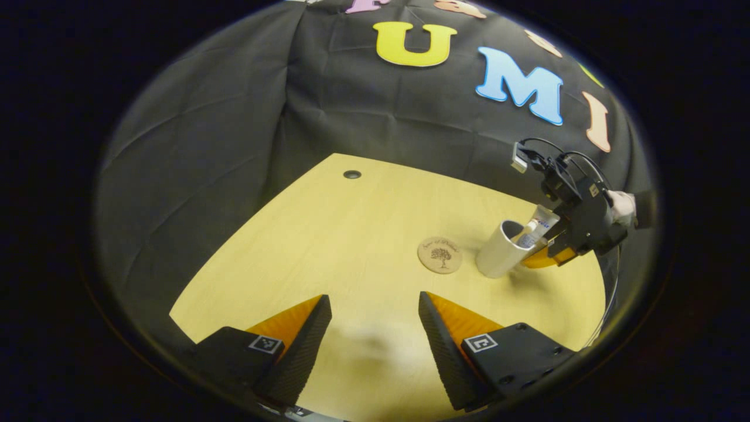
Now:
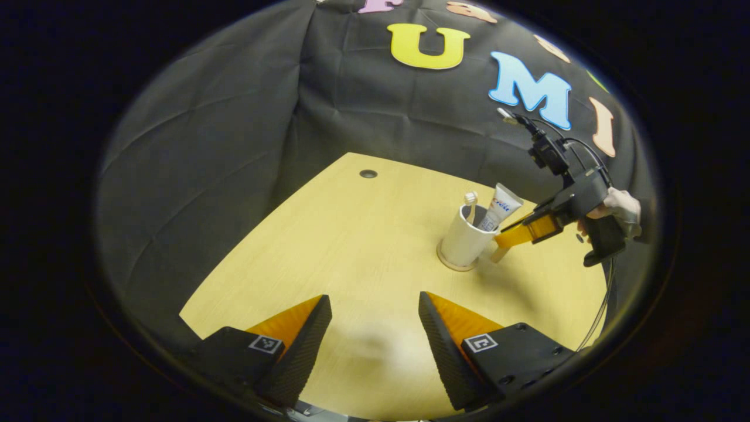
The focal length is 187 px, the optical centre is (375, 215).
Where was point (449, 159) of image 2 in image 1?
[435, 158]
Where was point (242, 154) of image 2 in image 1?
[228, 157]
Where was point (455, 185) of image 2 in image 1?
[441, 184]
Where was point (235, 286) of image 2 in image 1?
[225, 291]
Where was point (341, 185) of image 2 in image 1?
[325, 186]
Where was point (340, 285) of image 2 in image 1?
[330, 287]
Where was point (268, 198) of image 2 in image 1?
[255, 201]
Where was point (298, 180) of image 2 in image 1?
[285, 182]
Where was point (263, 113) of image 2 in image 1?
[249, 115]
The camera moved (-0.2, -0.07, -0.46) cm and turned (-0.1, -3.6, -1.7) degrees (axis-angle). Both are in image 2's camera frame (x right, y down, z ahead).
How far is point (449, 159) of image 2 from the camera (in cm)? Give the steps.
Same point in image 1: (435, 158)
Lens distortion: too large to triangulate
Depth by eye ≈ 70.0 cm
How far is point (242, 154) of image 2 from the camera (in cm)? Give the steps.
Same point in image 1: (228, 157)
Lens distortion: too large to triangulate
Depth by eye ≈ 62.2 cm
